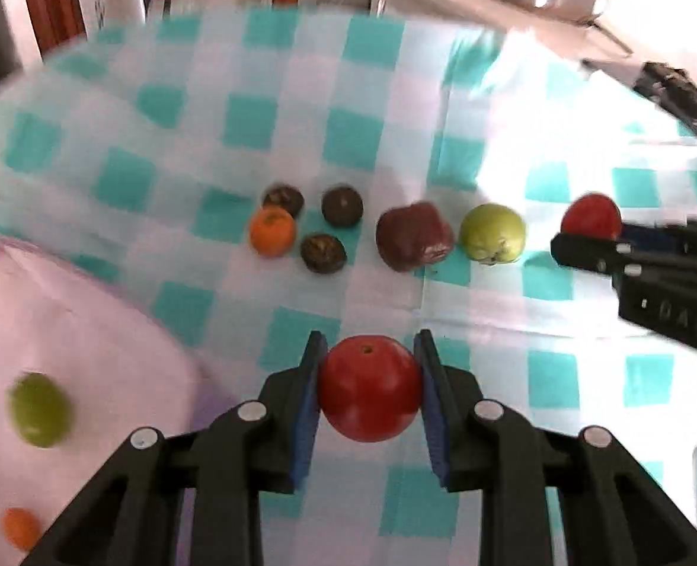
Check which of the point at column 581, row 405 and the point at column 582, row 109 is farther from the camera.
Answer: The point at column 582, row 109
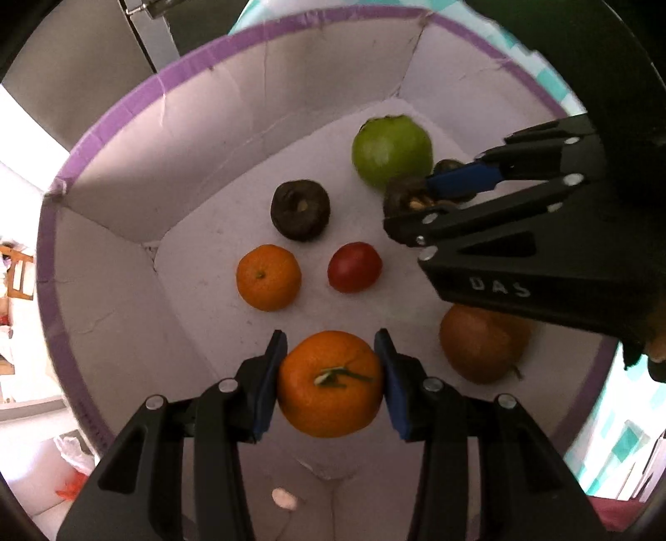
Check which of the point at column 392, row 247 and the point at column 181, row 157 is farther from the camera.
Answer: The point at column 392, row 247
